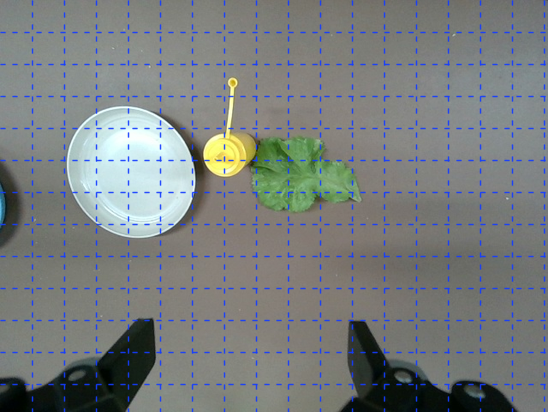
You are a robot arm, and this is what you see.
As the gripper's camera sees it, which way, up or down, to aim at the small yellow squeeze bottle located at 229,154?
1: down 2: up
2
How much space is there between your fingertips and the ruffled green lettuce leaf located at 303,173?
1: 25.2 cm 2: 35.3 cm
2
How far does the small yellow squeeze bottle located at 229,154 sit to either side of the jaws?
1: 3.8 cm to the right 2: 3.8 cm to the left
2
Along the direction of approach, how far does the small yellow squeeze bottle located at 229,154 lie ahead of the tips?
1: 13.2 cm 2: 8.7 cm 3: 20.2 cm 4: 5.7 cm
3
